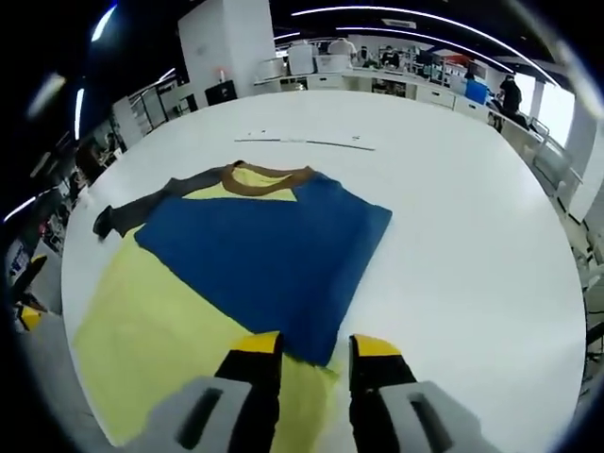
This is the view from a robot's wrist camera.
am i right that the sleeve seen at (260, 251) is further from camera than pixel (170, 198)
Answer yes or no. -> no
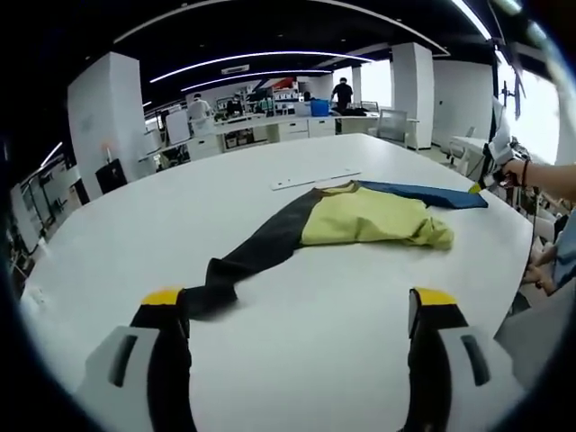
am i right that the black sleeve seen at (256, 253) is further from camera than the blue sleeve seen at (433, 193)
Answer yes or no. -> no
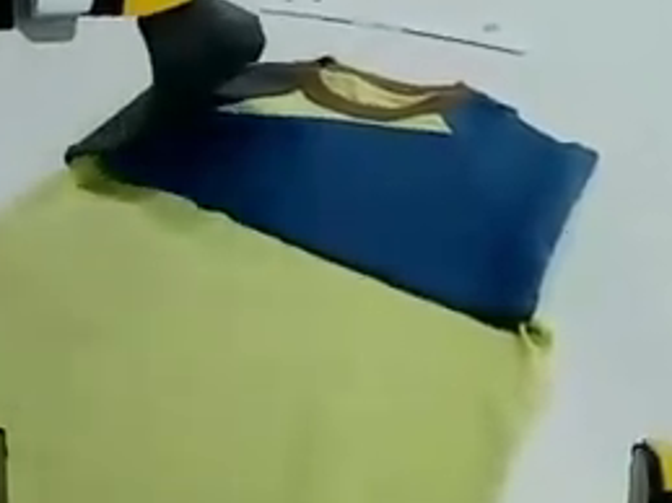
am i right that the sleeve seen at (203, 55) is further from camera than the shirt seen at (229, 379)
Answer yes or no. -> yes
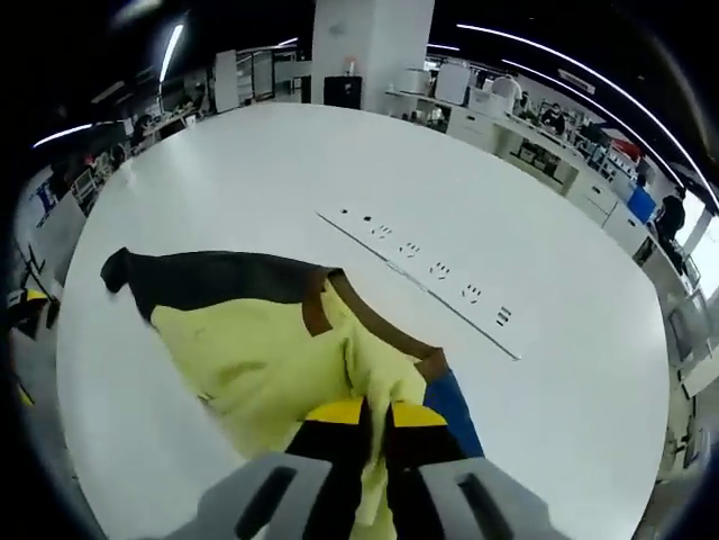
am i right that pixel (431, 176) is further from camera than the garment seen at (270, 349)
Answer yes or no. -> yes
